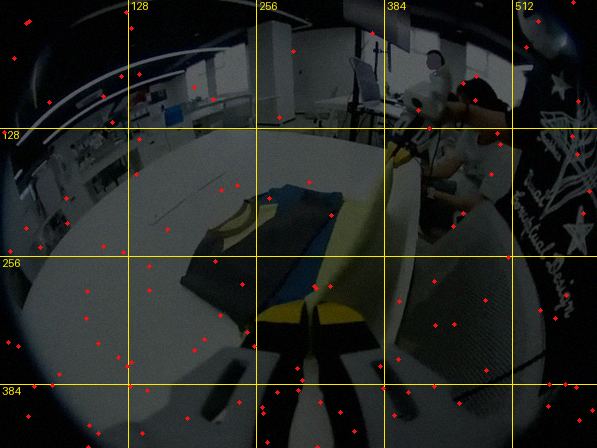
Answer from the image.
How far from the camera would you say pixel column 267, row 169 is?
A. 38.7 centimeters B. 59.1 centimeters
B.
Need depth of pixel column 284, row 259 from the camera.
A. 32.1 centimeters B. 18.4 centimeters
A.
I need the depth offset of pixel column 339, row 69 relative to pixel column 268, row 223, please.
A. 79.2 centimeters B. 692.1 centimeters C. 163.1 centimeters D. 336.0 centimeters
D.
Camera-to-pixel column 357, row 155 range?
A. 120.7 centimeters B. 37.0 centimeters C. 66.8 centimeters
C.
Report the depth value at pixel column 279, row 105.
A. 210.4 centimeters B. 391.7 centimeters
B.
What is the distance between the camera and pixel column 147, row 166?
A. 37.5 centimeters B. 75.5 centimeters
B.
